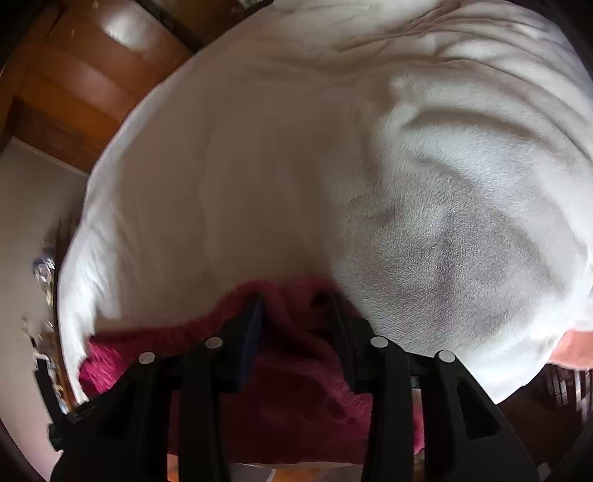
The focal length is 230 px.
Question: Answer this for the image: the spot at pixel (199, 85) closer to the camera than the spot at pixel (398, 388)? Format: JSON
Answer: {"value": false}

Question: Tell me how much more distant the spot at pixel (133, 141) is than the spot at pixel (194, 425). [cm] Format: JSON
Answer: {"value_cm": 31.5}

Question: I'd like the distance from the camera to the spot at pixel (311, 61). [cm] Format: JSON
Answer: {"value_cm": 20.3}

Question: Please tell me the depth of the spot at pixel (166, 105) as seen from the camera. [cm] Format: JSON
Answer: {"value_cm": 31.6}

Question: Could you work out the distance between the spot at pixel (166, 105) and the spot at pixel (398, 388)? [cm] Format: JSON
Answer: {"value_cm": 47.6}

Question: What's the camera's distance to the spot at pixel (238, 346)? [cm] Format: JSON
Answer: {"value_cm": 7.6}

